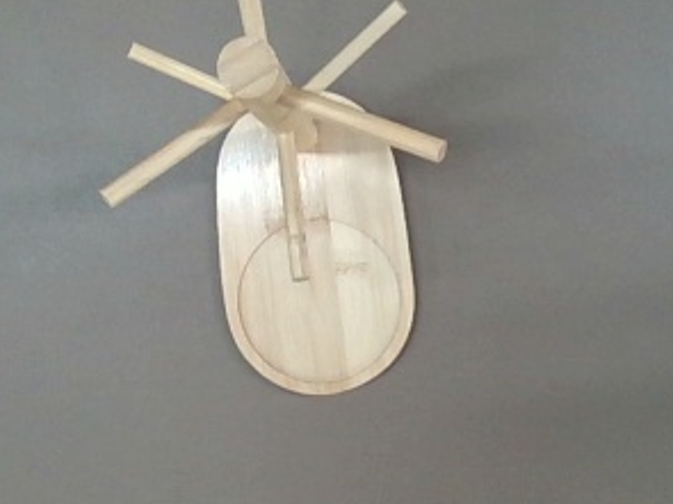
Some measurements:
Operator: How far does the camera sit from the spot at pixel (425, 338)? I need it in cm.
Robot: 65.2 centimetres
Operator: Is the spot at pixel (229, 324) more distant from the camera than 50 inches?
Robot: No
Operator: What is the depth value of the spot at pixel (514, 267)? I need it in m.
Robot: 0.648 metres
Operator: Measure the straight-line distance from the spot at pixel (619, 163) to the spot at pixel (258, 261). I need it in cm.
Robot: 27.1 centimetres
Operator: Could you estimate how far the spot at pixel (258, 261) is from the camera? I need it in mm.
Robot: 645 millimetres
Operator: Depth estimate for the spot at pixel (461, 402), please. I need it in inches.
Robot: 25.7 inches
